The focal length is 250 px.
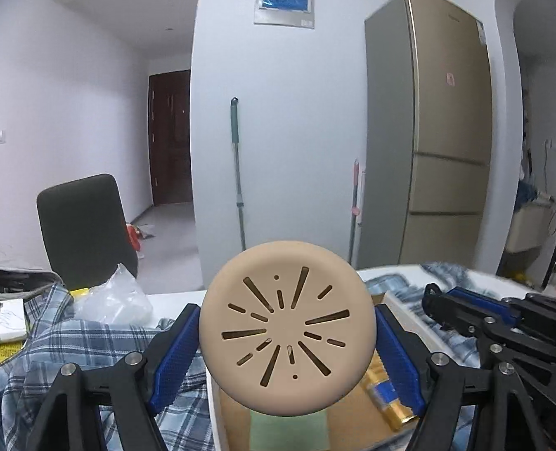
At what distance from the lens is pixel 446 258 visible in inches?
41.26

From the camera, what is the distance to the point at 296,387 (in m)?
0.084

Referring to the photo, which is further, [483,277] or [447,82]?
[447,82]

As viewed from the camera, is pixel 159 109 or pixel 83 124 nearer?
pixel 83 124

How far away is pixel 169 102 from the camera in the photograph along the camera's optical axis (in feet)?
10.883

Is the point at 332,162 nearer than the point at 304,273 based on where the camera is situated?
No

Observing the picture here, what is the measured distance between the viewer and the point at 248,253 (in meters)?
0.115

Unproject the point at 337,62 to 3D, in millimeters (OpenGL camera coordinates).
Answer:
(316, 899, -1149)

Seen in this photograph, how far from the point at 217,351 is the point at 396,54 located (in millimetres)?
1251

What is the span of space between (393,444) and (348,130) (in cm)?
137.4

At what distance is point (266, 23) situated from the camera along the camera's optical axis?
1036 millimetres

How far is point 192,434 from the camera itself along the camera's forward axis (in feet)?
0.543

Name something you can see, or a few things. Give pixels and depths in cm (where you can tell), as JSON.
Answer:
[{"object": "clear plastic bag", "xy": [113, 298]}, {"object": "dark chair", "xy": [80, 229], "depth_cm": 71.3}, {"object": "open cardboard box", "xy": [215, 421], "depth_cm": 14.8}, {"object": "round beige soft disc", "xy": [287, 331], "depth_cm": 10.0}]

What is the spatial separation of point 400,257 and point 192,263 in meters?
1.696

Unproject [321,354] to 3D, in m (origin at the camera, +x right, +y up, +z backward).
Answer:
(0.018, -0.052, -0.092)

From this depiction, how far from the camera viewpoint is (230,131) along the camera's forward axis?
121.5cm

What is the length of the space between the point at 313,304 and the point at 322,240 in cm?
138.2

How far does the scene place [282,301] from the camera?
0.352 feet
